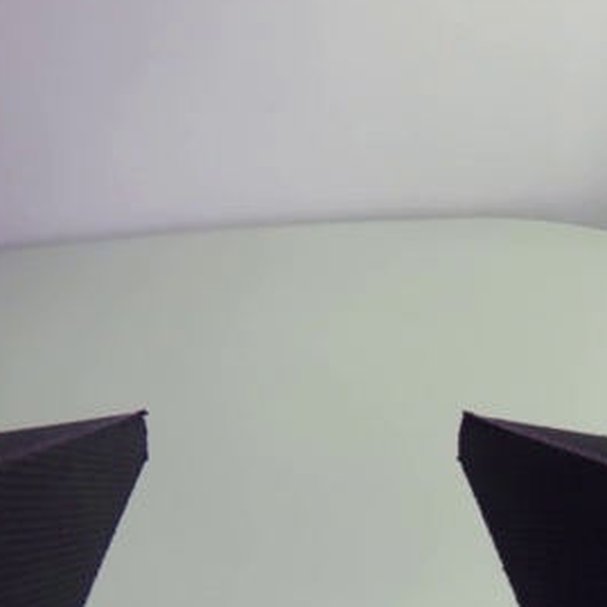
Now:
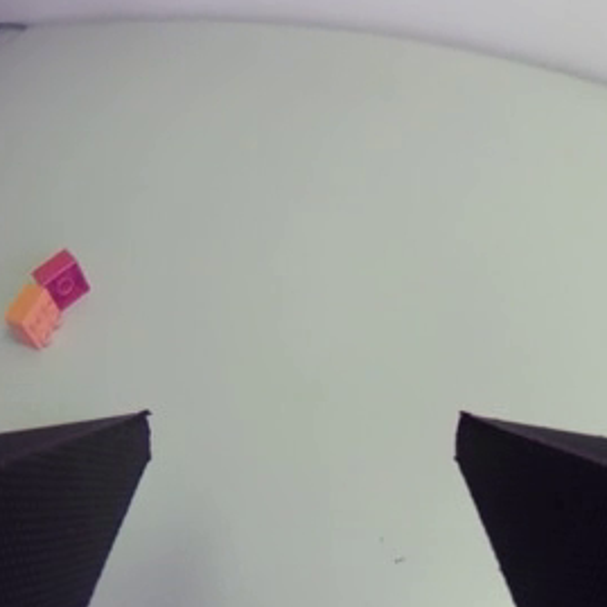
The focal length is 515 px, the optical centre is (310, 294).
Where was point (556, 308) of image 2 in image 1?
[413, 432]
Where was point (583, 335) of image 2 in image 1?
[441, 448]
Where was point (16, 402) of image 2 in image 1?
out of view
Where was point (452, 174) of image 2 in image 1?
[311, 342]
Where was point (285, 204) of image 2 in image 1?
[171, 398]
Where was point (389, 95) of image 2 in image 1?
[254, 283]
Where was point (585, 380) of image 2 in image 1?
[447, 485]
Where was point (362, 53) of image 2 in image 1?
[230, 247]
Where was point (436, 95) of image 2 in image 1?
[296, 273]
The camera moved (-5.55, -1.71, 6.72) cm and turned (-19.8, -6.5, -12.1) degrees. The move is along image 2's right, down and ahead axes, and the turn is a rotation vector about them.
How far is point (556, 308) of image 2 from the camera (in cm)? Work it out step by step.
In image 1: (413, 432)
Lens distortion: too large to triangulate
Depth by eye ≈ 32.9 cm
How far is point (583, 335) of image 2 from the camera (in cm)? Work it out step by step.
In image 1: (441, 448)
Lens distortion: too large to triangulate
Depth by eye ≈ 31.4 cm
